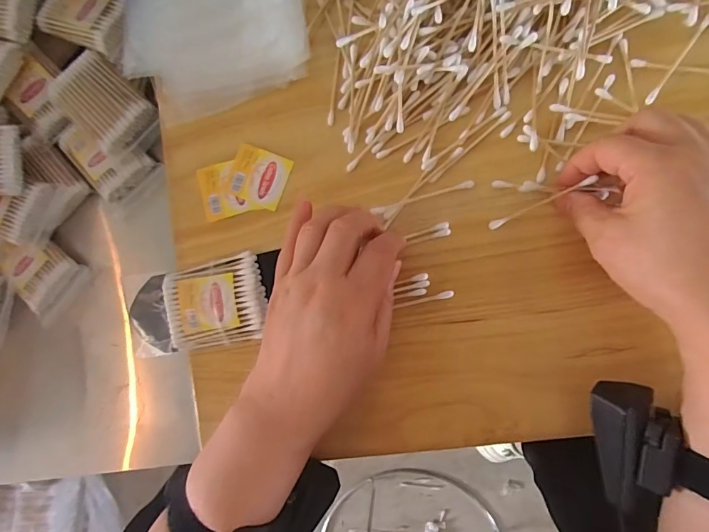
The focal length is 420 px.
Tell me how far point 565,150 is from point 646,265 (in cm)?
10.5

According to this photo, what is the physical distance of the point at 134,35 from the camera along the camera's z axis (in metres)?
0.30

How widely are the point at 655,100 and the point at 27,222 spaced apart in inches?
19.42

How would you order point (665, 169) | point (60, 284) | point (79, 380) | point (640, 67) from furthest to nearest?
point (79, 380), point (60, 284), point (640, 67), point (665, 169)

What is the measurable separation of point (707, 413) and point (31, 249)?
0.50m

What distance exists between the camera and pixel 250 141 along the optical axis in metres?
0.32

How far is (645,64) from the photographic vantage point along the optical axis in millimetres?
280

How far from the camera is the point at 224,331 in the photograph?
30.7cm

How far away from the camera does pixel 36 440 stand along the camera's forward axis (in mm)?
578

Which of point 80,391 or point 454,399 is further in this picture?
point 80,391

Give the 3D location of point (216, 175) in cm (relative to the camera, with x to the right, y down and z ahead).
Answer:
(-10.4, -6.9, 31.9)

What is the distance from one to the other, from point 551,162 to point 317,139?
16.5cm

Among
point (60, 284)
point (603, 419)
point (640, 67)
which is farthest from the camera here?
point (60, 284)

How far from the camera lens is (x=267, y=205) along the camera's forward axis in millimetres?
316

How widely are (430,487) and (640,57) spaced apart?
75.2 centimetres

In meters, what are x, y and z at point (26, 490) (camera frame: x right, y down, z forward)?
(-0.585, 0.400, 0.751)

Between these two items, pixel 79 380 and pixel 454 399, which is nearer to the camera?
pixel 454 399

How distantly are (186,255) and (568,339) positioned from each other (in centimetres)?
28.1

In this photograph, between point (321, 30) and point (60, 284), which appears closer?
point (321, 30)

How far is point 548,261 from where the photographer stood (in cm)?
29.1

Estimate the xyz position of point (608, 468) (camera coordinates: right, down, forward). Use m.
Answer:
(0.153, 0.122, 0.255)

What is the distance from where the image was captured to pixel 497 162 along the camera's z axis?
0.29 m

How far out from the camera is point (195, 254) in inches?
12.59
